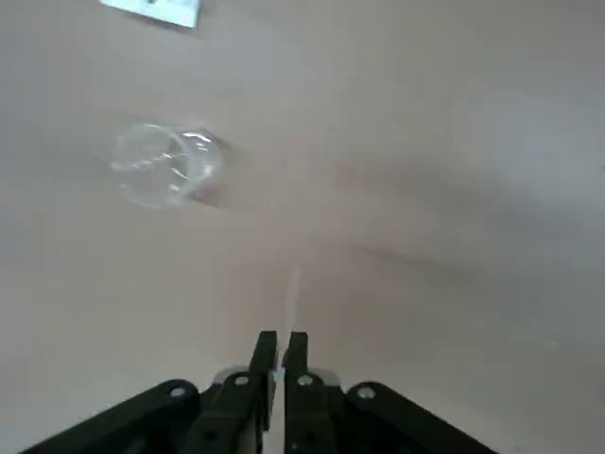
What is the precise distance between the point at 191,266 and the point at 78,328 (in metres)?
0.203

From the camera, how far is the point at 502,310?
45.8 cm

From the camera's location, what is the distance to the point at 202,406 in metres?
0.103

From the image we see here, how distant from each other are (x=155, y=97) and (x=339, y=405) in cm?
41.3

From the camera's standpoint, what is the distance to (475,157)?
40.7cm

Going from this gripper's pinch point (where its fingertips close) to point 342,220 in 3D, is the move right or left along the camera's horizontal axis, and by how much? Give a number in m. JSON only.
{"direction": "right", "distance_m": 0.054}

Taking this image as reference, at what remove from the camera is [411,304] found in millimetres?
466

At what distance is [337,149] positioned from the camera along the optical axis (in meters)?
0.417

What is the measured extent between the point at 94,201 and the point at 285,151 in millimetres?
252

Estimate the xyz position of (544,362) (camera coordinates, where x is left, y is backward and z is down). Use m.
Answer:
(-0.314, -0.475, 0.171)

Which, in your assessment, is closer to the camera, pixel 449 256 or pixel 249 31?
pixel 249 31

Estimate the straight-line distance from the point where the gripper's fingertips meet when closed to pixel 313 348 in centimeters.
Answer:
35.7

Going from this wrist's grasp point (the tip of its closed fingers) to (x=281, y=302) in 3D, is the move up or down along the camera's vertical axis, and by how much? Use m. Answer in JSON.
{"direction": "down", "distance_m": 0.041}

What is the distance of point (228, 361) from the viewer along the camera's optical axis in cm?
51.4

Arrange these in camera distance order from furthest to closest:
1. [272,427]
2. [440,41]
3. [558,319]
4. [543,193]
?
[272,427], [558,319], [543,193], [440,41]

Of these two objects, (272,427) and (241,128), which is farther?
(272,427)

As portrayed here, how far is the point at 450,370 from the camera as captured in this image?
489 millimetres

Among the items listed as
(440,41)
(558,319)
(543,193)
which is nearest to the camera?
(440,41)

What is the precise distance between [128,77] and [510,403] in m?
0.638

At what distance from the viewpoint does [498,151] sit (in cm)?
40.3

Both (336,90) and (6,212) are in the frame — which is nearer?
(336,90)

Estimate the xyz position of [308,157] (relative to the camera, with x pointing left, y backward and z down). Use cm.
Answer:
(-0.5, -42.2, -8.6)

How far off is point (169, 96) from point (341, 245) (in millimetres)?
264

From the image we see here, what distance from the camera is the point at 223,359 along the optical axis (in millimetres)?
514

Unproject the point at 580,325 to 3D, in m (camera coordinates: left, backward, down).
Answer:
(-0.347, -0.456, 0.117)

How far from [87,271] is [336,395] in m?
0.487

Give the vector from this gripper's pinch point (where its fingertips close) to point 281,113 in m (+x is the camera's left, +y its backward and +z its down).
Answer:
(0.017, -0.254, -0.183)
